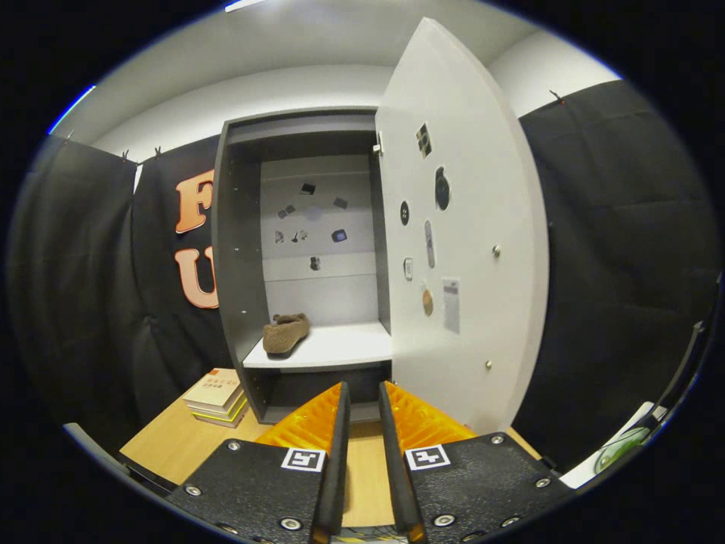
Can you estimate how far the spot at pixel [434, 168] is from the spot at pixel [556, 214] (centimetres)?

86.8

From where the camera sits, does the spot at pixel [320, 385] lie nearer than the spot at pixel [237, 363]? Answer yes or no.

No.

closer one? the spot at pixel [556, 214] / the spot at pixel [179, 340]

spot at pixel [556, 214]

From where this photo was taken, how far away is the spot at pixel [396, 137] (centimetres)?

31.9

